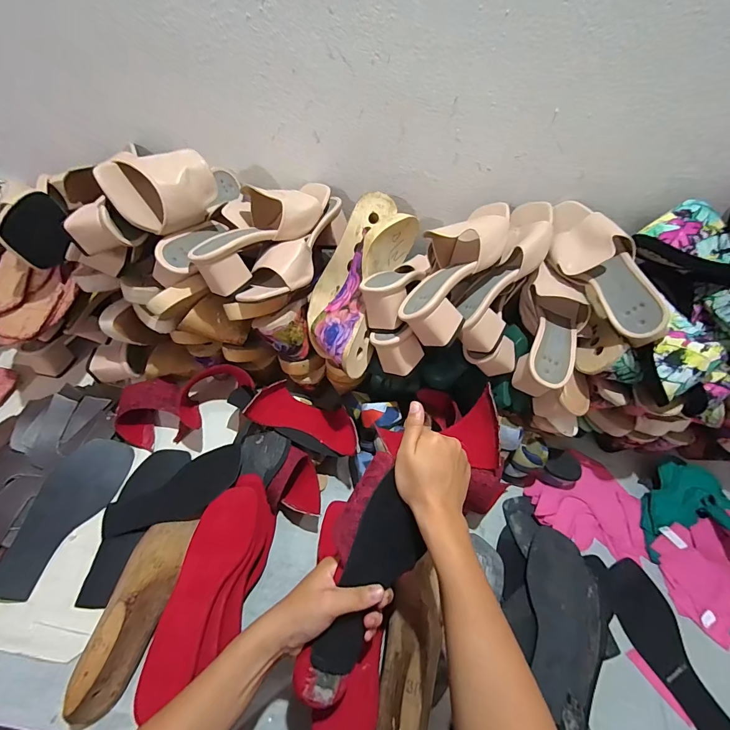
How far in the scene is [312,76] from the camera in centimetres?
48.5

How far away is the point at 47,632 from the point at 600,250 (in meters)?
0.830

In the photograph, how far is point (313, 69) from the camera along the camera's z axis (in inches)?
18.91

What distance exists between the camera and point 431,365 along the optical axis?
56.9 centimetres

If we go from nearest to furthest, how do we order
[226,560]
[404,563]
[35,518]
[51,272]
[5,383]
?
1. [404,563]
2. [226,560]
3. [35,518]
4. [51,272]
5. [5,383]

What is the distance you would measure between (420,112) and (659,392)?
47.9cm

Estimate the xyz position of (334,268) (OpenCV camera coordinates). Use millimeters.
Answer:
(-46, -146, 566)

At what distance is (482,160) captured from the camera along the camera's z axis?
1.754ft

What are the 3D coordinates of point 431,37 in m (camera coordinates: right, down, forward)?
(0.078, -0.382, 0.438)

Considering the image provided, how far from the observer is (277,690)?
428 mm

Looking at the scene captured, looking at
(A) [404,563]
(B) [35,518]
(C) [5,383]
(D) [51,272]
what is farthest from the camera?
(C) [5,383]

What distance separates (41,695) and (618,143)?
3.125 ft

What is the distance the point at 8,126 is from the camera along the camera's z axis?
2.556 ft

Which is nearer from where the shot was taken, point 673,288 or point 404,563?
point 404,563

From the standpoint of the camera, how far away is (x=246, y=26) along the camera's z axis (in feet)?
1.491

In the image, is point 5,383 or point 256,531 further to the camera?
point 5,383

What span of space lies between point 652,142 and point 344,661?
0.700 metres

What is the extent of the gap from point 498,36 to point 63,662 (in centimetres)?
87.3

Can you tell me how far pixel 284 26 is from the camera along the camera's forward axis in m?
0.450

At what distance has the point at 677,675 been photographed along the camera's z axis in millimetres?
469

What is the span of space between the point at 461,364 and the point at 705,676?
496 mm

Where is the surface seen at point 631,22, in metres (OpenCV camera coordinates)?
(0.287, -0.370, 0.404)

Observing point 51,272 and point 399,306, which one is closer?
point 399,306
